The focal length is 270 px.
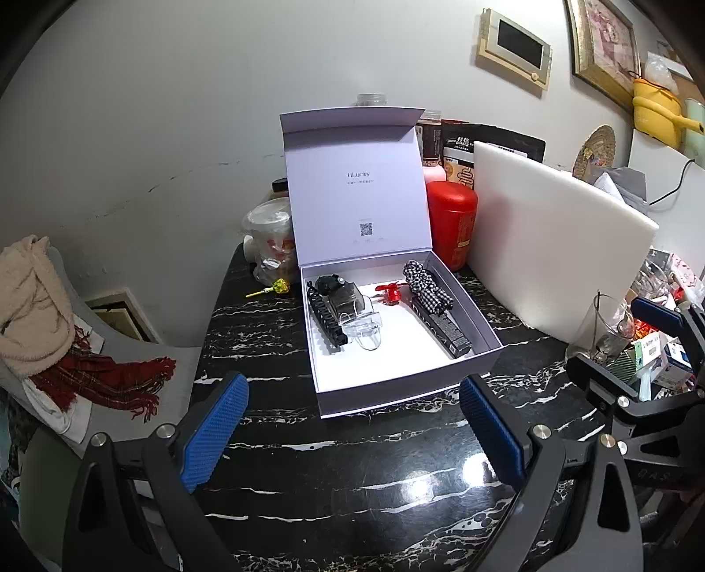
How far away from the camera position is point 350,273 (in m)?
0.44

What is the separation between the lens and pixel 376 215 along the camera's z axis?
0.41 meters

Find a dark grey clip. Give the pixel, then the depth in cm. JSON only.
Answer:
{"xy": [342, 295], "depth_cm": 39.3}

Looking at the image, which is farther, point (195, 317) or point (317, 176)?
point (195, 317)

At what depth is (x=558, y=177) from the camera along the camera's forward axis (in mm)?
249

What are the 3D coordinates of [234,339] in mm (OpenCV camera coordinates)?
(-178, 64, 382)

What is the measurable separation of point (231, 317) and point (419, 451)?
0.34 m

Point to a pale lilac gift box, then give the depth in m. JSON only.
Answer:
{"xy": [396, 387], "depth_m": 0.276}

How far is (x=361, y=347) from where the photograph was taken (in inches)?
14.32

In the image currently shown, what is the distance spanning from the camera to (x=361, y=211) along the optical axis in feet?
1.34

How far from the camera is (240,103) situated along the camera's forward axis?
1.379 feet

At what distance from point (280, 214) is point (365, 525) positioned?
42.2cm

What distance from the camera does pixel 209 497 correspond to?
0.668 feet

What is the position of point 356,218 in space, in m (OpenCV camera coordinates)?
(0.008, -0.124, 0.411)

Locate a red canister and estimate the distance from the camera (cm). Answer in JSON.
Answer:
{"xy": [452, 220], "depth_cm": 41.4}

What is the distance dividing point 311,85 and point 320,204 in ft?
0.95

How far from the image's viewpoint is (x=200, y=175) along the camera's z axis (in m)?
0.50

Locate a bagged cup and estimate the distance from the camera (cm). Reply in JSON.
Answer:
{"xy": [271, 237], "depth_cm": 41.0}

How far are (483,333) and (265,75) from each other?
0.61 meters

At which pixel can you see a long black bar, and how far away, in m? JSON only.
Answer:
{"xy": [444, 331], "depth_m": 0.352}

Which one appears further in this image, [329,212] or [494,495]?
[329,212]

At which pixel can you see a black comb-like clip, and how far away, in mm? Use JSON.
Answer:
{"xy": [327, 319], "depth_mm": 364}

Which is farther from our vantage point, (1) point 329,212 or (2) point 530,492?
(1) point 329,212
